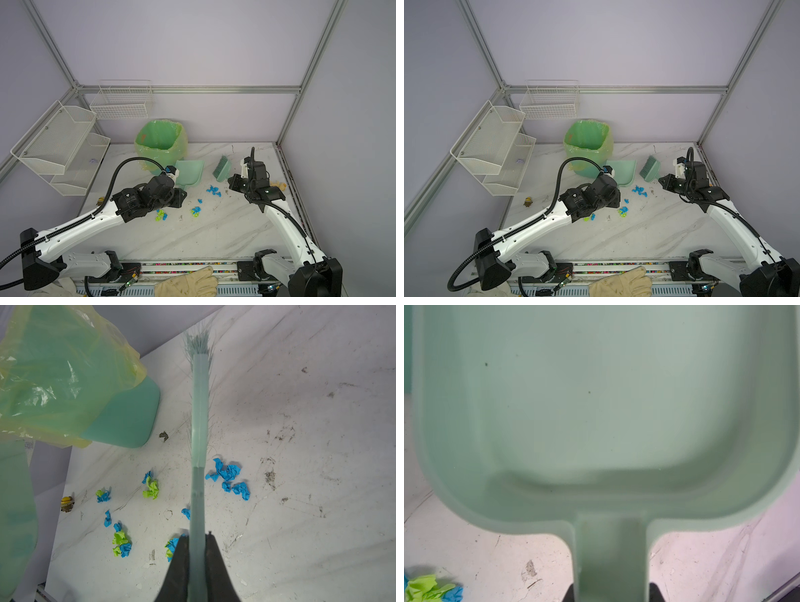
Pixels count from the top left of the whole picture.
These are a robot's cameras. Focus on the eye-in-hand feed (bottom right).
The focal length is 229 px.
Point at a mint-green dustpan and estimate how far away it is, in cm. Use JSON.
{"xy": [612, 391], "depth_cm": 10.3}
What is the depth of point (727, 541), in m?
0.399
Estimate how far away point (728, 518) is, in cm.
7.7
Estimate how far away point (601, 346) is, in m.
0.101
